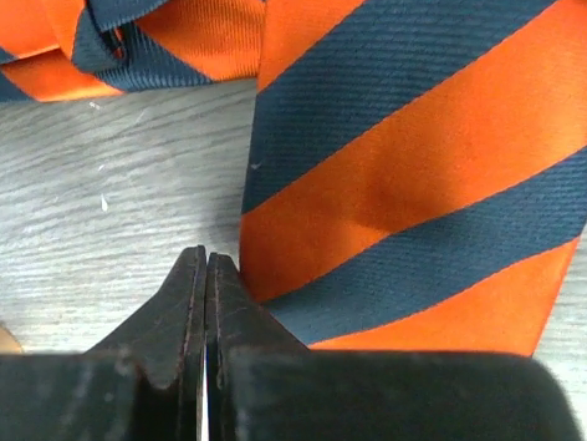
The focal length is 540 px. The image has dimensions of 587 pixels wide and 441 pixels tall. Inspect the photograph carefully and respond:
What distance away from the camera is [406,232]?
0.114m

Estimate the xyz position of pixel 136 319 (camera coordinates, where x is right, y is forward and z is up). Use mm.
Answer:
(-28, 93, -18)

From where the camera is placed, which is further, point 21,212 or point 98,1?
point 21,212

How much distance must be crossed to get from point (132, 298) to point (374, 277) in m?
0.096

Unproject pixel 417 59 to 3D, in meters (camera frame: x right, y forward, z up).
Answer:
(0.021, 0.097, 0.028)

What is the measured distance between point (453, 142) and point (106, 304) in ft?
0.450

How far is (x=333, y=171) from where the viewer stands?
0.111 metres

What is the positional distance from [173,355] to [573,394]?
4.08 inches

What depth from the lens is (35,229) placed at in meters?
0.183

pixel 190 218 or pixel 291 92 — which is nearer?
pixel 291 92

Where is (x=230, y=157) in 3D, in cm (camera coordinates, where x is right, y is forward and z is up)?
(-1.6, 13.8, 1.6)

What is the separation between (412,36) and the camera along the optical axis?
9.5 cm

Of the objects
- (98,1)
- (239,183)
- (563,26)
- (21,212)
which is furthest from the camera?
(21,212)

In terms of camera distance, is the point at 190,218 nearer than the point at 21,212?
Yes

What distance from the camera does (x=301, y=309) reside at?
5.07 inches

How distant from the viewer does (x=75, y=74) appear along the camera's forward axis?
5.26 inches

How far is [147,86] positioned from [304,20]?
4.9 cm

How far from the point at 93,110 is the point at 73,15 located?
0.121ft

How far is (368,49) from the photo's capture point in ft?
0.320

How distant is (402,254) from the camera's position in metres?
0.117

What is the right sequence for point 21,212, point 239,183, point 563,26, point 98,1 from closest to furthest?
1. point 563,26
2. point 98,1
3. point 239,183
4. point 21,212

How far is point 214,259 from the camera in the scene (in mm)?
137

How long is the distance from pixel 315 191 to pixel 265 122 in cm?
1.8
